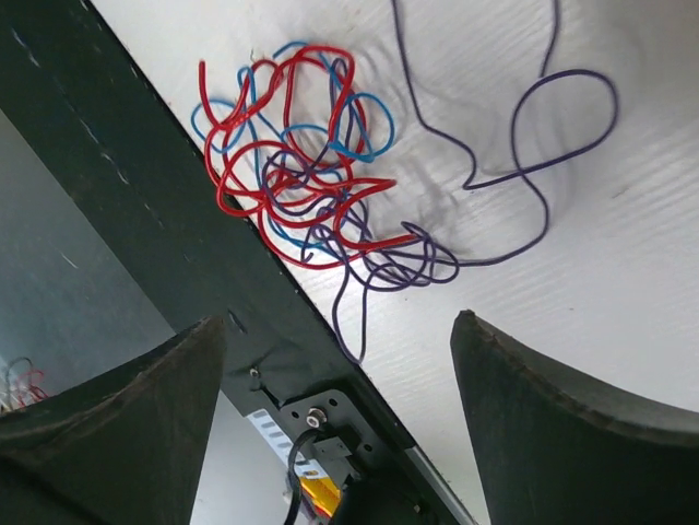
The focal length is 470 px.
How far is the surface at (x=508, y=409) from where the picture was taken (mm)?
Close to 100 mm.
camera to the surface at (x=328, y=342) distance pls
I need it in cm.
The depth is 29.5 cm.
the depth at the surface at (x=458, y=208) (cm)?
I'd estimate 21.8 cm.
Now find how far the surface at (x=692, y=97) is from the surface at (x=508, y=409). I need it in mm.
Straight line: 137 mm.
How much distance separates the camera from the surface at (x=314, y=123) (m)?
About 0.230 m.
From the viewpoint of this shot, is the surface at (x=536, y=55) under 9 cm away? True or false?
false
